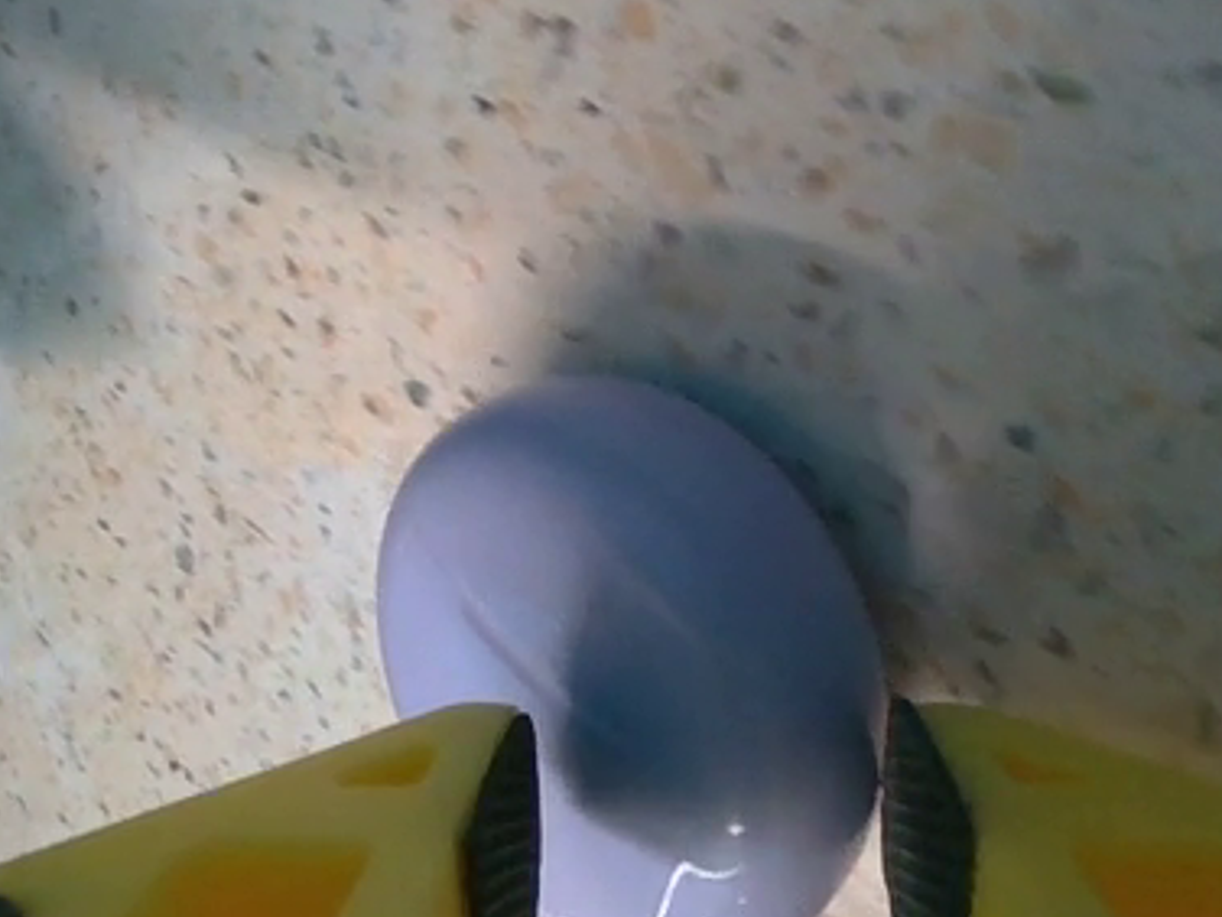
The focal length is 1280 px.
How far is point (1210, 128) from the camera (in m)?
0.078
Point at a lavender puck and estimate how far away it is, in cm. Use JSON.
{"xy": [619, 651], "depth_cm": 9.2}
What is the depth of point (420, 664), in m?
0.106
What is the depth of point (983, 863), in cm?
6.6
